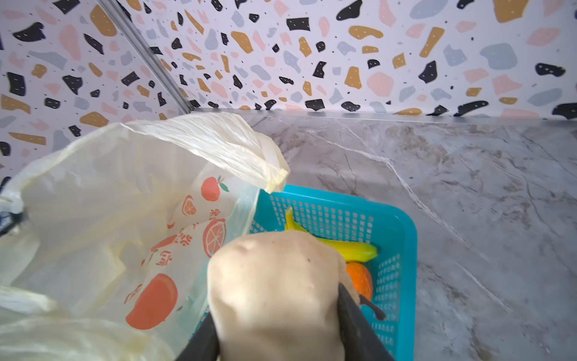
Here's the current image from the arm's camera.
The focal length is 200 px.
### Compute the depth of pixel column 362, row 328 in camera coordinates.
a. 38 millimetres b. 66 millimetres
b.

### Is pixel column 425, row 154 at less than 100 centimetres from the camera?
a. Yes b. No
a.

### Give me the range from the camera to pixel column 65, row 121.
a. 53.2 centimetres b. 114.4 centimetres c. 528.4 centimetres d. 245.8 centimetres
a.

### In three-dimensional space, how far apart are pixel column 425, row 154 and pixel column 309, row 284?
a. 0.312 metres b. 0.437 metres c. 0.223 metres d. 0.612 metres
b.

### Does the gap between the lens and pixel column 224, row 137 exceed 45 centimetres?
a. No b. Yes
a.

